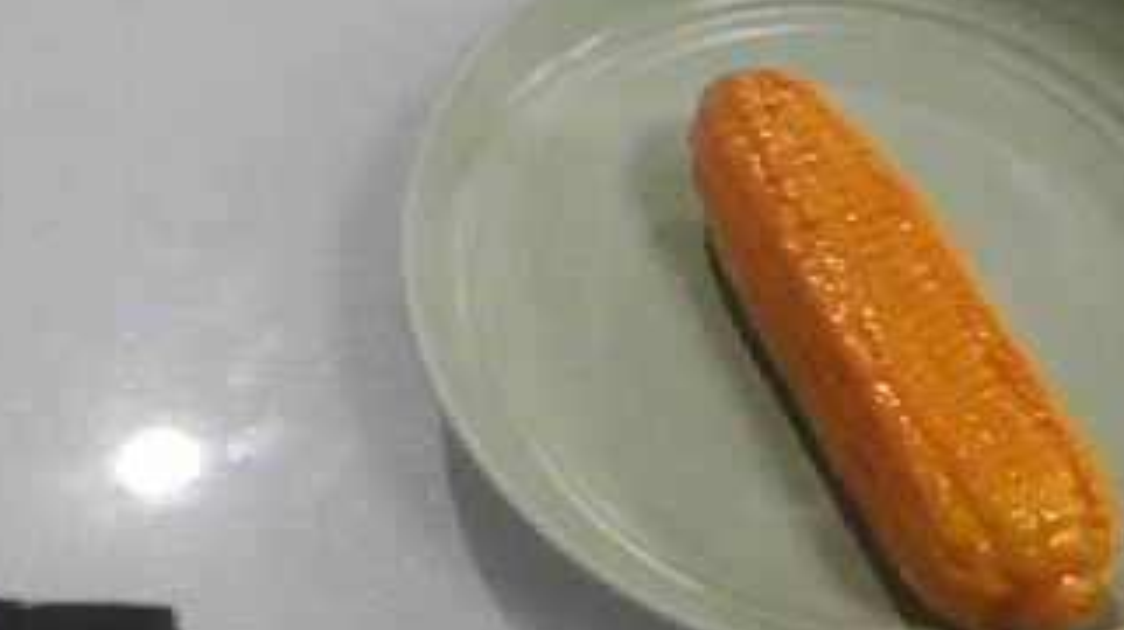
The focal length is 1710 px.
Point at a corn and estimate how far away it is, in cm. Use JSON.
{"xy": [975, 484], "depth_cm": 31.0}
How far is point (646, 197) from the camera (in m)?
0.39
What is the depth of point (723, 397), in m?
0.36
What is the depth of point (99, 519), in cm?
34.2
